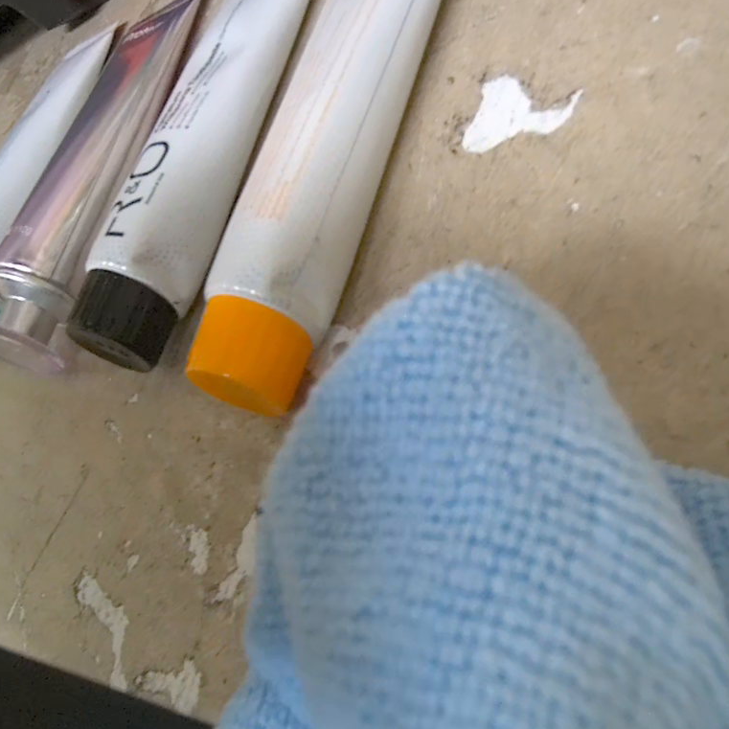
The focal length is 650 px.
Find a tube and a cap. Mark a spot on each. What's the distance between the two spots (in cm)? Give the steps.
Tube: pixel (152, 249), depth ~ 19.4 cm
Cap: pixel (248, 356), depth ~ 15.8 cm
Gap in the image plane ~ 5.2 cm
Depth gap = 19.4 - 15.8 = 3.6 cm
Distance = sqrt(gap in the image plane**2 + depth gap**2) = sqrt(5.2**2 + 3.6**2) = 6.3 cm
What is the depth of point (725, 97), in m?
0.135
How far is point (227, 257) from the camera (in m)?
0.163
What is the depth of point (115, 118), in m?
0.247
